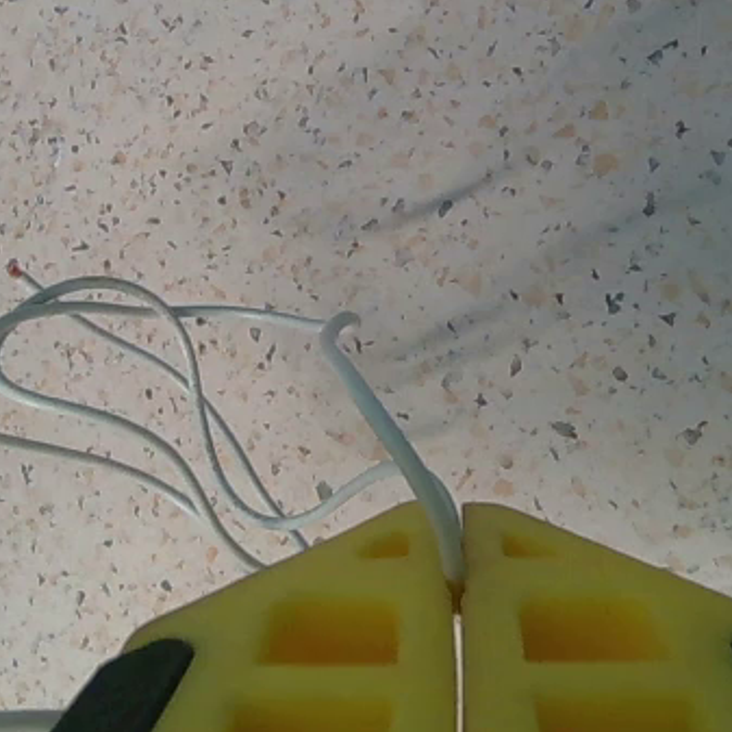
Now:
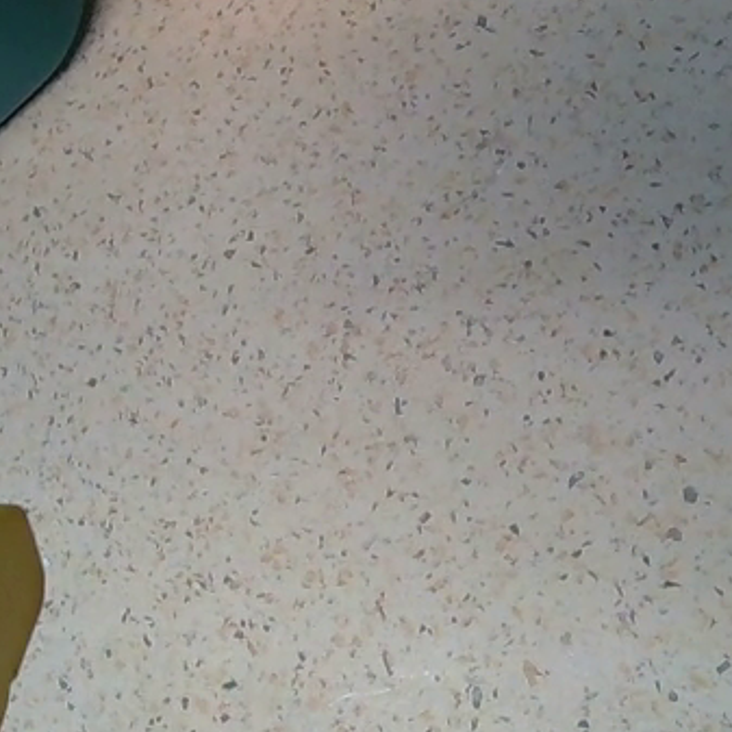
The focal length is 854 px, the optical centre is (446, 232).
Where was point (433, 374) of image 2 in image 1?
[48, 425]
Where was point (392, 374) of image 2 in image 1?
[11, 438]
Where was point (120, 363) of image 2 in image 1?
out of view
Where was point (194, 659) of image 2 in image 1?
out of view
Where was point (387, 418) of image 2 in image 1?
[19, 491]
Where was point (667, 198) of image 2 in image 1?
[222, 138]
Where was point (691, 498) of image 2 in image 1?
[327, 495]
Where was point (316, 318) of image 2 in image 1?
out of view
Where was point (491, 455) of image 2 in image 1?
[123, 503]
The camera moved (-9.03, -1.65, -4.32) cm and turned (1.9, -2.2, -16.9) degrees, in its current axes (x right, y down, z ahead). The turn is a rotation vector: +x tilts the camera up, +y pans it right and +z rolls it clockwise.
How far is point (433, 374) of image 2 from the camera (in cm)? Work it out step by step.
Match in image 1: (48, 425)
Lens distortion: small
Without the rotation = (48, 425) rotated by (-1.9, 2.2, 16.9) degrees = (42, 333)
Parallax in x = 42 - 433 = -391 px
Pixels from centre = 42 - 446 = -404 px
Depth = (focal length · move right - pixels from centre · move ahead) / parallax = (854 · (-9.03) - (-404) · (-4.32)) / (-391) = (-7711.62 - 1745.28) / (-391) = -9456.9 / (-391) = 24.2 cm
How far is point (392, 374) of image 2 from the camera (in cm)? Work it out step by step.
Match in image 1: (11, 438)
Lens distortion: small
Without the rotation = (11, 438) rotated by (-1.9, 2.2, 16.9) degrees = (4, 334)
Parallax in x = 4 - 392 = -388 px
Pixels from centre = 4 - 446 = -442 px
Depth = (focal length · move right - pixels from centre · move ahead) / parallax = (854 · (-9.03) - (-442) · (-4.32)) / (-388) = (-7711.62 - 1909.44) / (-388) = -9621.06 / (-388) = 24.8 cm
